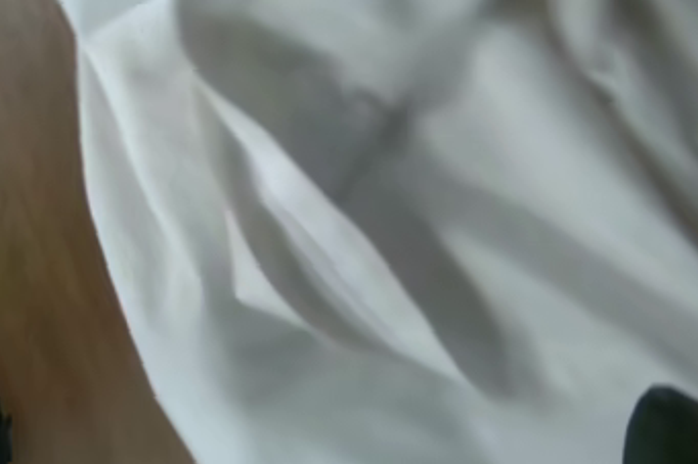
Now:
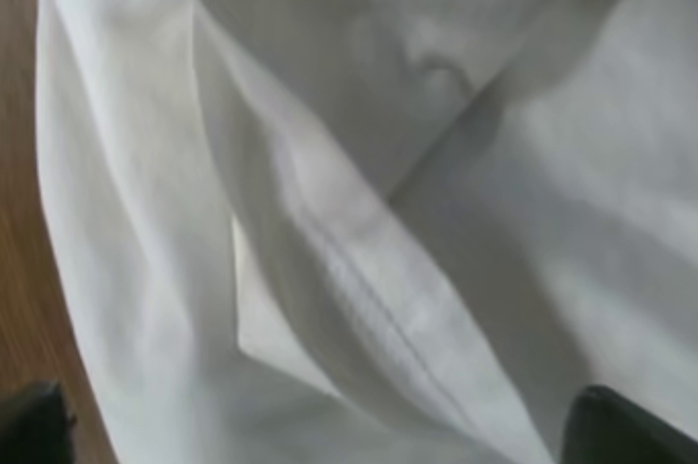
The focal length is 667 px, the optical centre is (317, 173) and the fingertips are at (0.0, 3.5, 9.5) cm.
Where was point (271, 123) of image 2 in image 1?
[245, 141]
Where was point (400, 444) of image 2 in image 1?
[354, 361]
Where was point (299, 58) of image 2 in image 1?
[260, 96]
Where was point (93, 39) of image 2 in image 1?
[121, 90]
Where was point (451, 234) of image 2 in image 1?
[377, 211]
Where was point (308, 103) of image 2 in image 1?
[270, 132]
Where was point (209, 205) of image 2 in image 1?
[207, 200]
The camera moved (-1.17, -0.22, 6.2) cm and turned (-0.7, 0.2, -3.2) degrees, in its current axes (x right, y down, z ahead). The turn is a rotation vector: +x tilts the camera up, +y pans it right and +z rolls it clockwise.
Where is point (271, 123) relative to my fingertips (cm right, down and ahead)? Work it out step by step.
Match in image 1: (245, 141)
Lens distortion: small
Corrected for the turn = (245, 141) rotated by (0.7, -0.2, 3.2) degrees = (245, 129)
Parallax in x = 245 - 271 = -26 px
Pixels from centre = 245 - 317 = -72 px
Depth = (focal length · move right - pixels from centre · move ahead) / parallax = (667 · (-1.17) - (-72) · 6.2) / (-26) = (-780.39 - (-446.4)) / (-26) = -333.99 / (-26) = 12.8 cm
Right of the camera = (x - centre x) · depth / focal length = (271 - 317) · 12.8 / 667 = -0.9 cm
Down from the camera = (y - centre y) · depth / focal length = (123 - 173) · 12.8 / 667 = -1.0 cm
From the fingertips = (right, down, depth) - fingertips = (-0.9, -1.0, 12.8) - (0.0, 3.5, 9.5) = (-0.9, -4.5, 3.3) cm
Between the fingers? no
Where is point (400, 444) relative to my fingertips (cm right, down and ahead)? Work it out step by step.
Match in image 1: (354, 361)
Lens distortion: small
Corrected for the turn = (354, 361) rotated by (0.7, -0.2, 3.2) degrees = (341, 354)
Parallax in y = 354 - 444 = -90 px
Pixels from centre = 354 - 173 = 181 px
Depth = (focal length · move down - pixels from centre · move ahead) / parallax = (667 · (-0.22) - 181 · 6.2) / (-90) = (-146.74 - 1122.2) / (-90) = -1268.94 / (-90) = 14.1 cm
Right of the camera = (x - centre x) · depth / focal length = (400 - 317) · 14.1 / 667 = 1.8 cm
Down from the camera = (y - centre y) · depth / focal length = (444 - 173) · 14.1 / 667 = 5.7 cm
From the fingertips = (right, down, depth) - fingertips = (1.8, 5.7, 14.1) - (0.0, 3.5, 9.5) = (1.8, 2.2, 4.6) cm
Between the fingers? no
